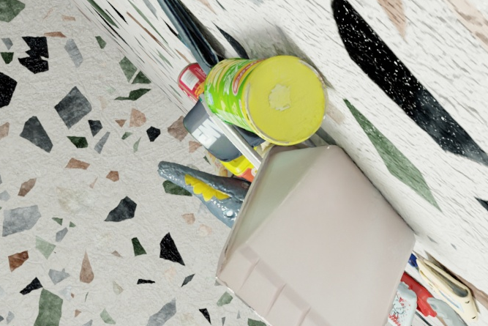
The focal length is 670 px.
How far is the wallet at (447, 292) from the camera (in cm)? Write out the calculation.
Edge pixels: (417, 265), (479, 313)
Actual size across the view ≈ 10.0 cm
Apparent size = √((479 - 417)² + (313 - 265)²) = 78 px
Distance = focal length × actual size / apparent size = 670 × 10.0 / 78 = 85.9 cm
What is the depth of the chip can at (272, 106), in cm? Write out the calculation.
Edge pixels: (203, 99), (326, 99)
Actual size across the view ≈ 11.7 cm
Apparent size = 326 - 203 = 123 px
Distance = focal length × actual size / apparent size = 670 × 11.7 / 123 = 63.7 cm
